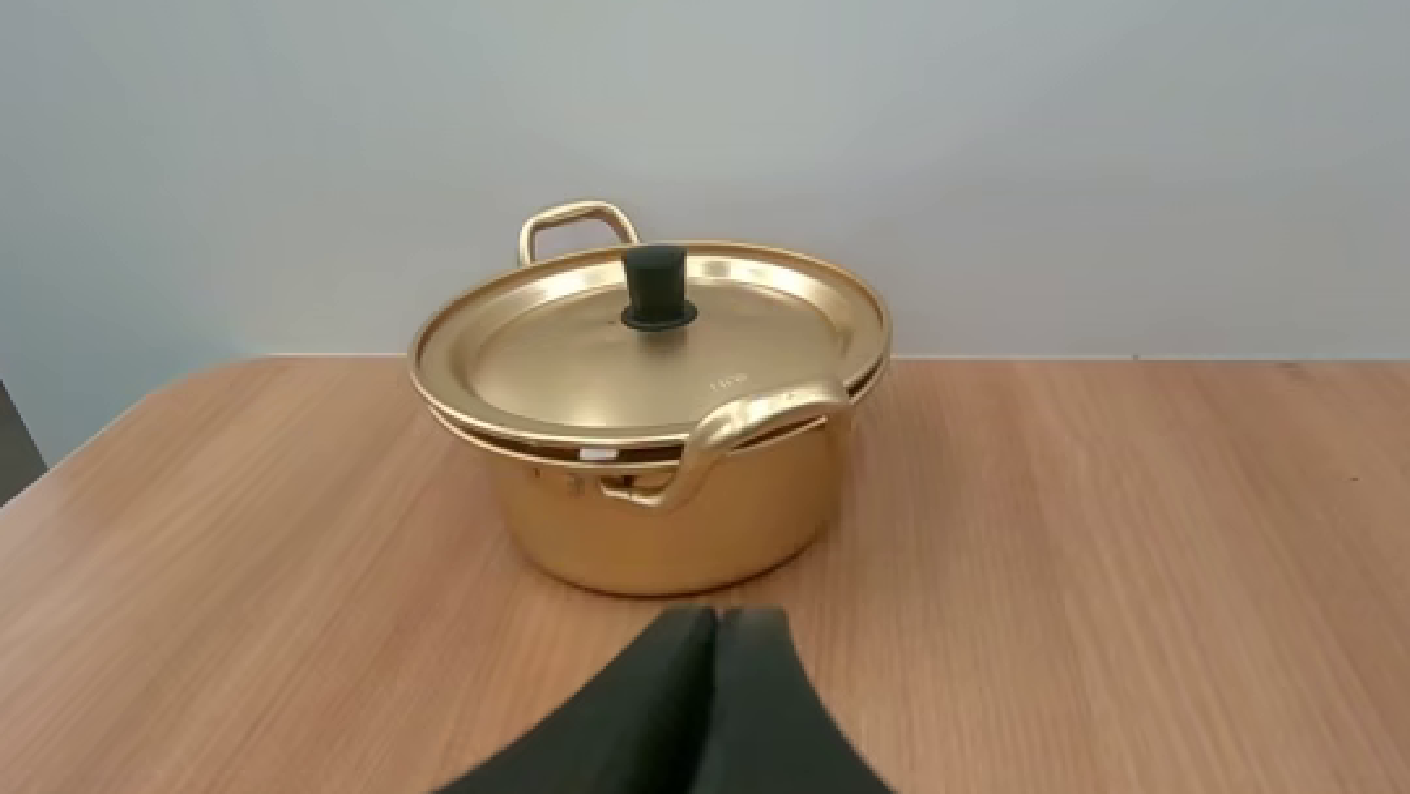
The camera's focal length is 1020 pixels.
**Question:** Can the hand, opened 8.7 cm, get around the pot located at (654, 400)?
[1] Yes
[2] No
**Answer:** [2]

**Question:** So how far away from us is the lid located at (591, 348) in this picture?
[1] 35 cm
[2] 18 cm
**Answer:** [1]

